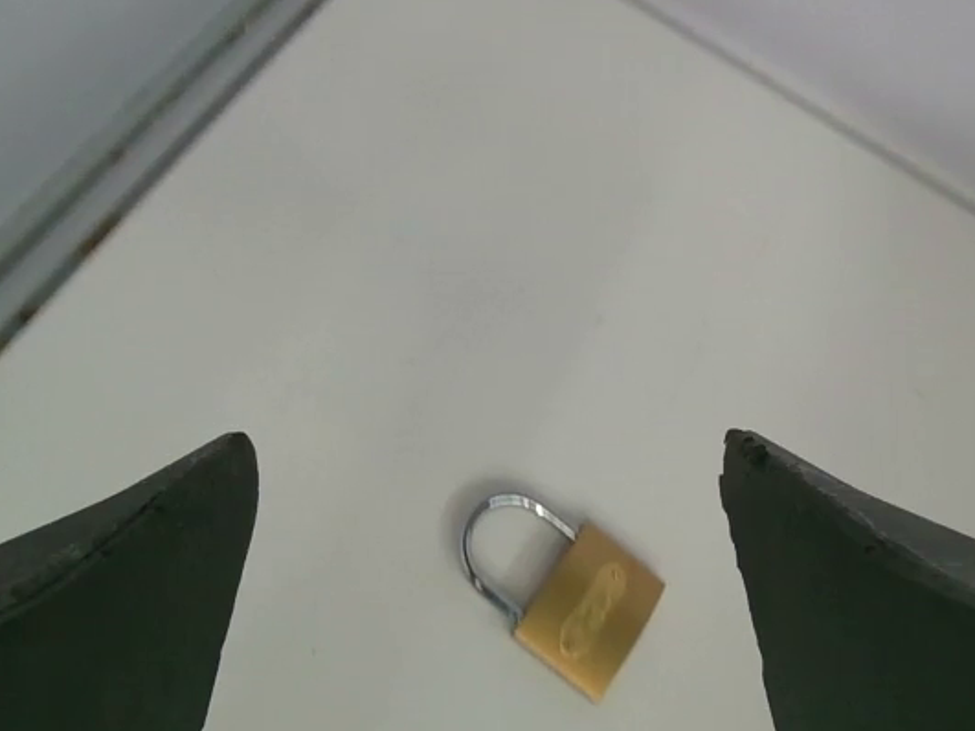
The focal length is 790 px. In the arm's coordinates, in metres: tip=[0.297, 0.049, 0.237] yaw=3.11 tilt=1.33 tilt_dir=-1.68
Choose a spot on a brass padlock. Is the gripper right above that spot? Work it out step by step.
Brass padlock: at (586, 614)
Going straight down, the gripper lands at: (348, 608)
Error right in the picture ≈ 0.107 m
Error up in the picture ≈ -0.003 m
Picture right, in the arm's axes = (cos(yaw), sin(yaw)) = (cos(3.11), sin(3.11)) = (-1.000, 0.032)
Picture up, in the arm's axes = (-sin(yaw), cos(yaw)) = (-0.032, -1.000)
Move = error right · picture right + error up · picture up = 0.107 · (-1.000, 0.032) + (-0.003) · (-0.032, -1.000) = (-0.107, 0.006) m
Goal = tip + move = (0.297, 0.049) + (-0.107, 0.006) = (0.190, 0.055) m
Length of the move = √((-0.107)² + 0.006²) = 0.107 m
Lined up (within 0.02 m)? 0.107 ≥ 0.02, so no
